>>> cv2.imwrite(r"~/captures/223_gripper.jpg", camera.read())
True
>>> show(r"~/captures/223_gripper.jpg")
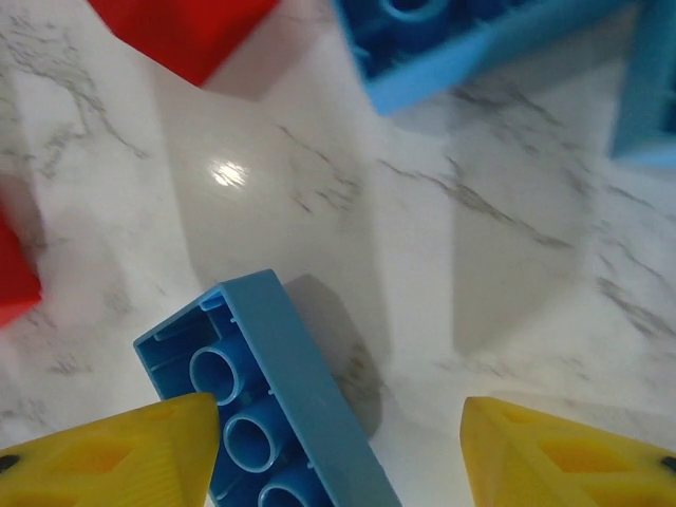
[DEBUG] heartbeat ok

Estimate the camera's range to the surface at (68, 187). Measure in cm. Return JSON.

{"value_cm": 12.5}

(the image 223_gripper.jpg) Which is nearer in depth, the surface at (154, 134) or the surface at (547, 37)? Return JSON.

{"value": "surface at (547, 37)"}

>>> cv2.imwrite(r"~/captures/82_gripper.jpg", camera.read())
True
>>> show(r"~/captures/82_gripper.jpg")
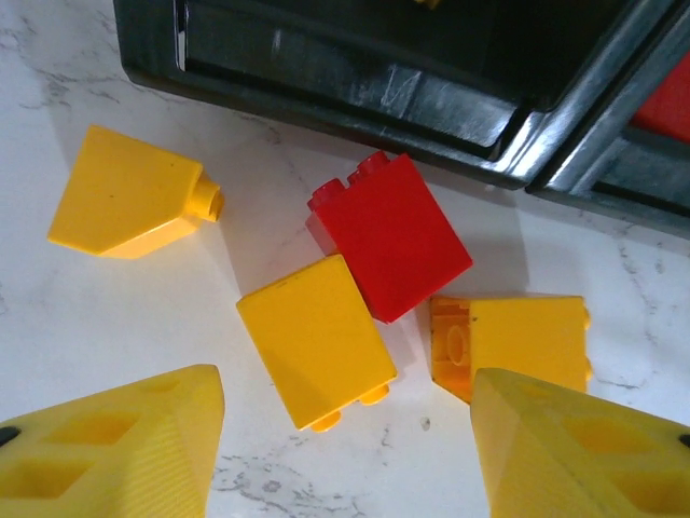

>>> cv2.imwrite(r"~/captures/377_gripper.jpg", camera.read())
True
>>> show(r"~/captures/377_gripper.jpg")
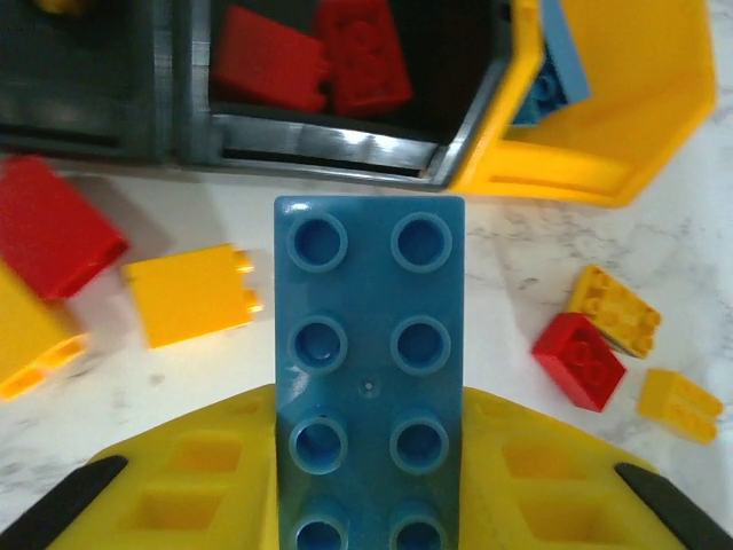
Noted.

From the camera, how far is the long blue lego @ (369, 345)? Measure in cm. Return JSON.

{"value_cm": 7.3}

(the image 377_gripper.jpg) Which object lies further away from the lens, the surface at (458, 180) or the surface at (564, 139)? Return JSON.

{"value": "surface at (564, 139)"}

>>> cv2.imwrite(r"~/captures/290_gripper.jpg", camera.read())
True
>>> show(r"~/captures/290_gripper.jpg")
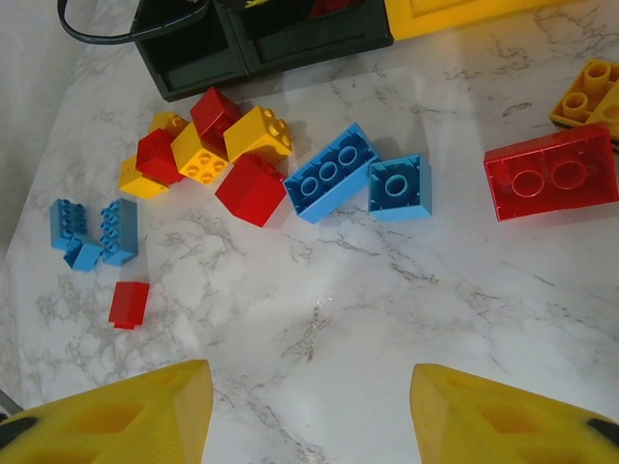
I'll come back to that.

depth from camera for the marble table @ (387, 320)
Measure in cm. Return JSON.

{"value_cm": 21.9}

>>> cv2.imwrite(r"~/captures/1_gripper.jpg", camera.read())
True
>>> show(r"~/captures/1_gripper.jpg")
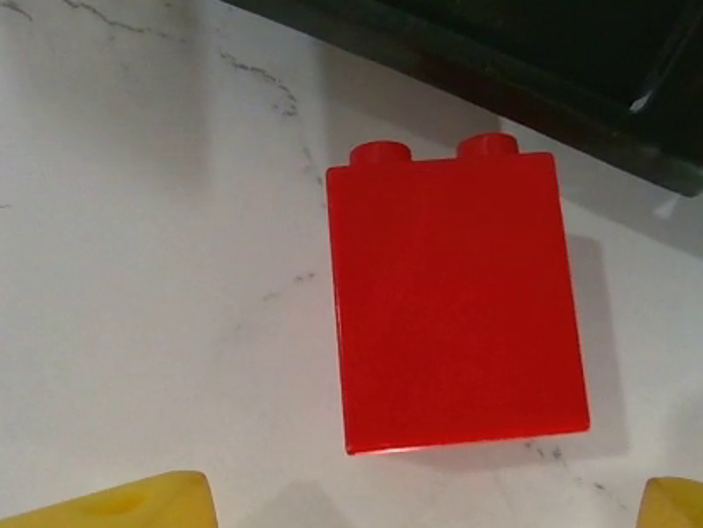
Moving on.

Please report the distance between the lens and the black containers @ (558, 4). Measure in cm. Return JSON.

{"value_cm": 8.6}

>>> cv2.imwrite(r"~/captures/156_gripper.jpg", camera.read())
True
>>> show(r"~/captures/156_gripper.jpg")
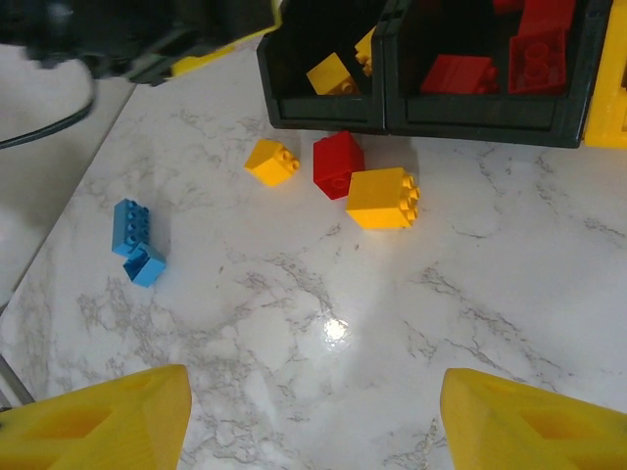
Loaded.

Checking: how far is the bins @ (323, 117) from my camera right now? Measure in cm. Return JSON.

{"value_cm": 31.8}

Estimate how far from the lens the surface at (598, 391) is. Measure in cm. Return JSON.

{"value_cm": 19.0}

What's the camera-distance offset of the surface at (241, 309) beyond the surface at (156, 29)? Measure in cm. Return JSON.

{"value_cm": 14.4}

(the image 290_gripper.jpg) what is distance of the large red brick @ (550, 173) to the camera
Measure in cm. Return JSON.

{"value_cm": 16.9}

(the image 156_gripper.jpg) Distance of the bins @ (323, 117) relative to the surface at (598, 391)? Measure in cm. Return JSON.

{"value_cm": 25.5}

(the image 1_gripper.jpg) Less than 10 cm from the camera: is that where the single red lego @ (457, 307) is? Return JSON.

{"value": true}

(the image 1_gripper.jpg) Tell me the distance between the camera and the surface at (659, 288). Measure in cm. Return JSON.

{"value_cm": 11.6}

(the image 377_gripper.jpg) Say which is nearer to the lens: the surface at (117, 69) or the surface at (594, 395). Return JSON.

{"value": "surface at (117, 69)"}

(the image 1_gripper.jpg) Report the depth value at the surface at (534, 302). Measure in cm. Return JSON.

{"value_cm": 8.5}

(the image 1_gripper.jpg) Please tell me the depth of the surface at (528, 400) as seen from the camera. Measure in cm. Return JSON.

{"value_cm": 8.2}

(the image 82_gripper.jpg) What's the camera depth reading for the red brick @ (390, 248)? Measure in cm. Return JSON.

{"value_cm": 11.9}

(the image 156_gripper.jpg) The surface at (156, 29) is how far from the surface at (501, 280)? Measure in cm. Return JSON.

{"value_cm": 23.1}

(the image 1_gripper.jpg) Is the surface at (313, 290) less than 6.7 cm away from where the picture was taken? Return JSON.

{"value": false}

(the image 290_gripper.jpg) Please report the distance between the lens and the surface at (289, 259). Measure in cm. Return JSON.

{"value_cm": 27.2}

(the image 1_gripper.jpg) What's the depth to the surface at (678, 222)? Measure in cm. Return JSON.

{"value_cm": 11.8}

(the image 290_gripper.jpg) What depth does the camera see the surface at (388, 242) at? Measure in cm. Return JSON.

{"value_cm": 23.3}

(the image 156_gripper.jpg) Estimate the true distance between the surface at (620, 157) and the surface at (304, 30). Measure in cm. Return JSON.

{"value_cm": 26.5}

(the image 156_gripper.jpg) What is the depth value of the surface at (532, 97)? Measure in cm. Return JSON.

{"value_cm": 22.0}

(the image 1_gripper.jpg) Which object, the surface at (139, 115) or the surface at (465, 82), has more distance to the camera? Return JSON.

{"value": "surface at (139, 115)"}

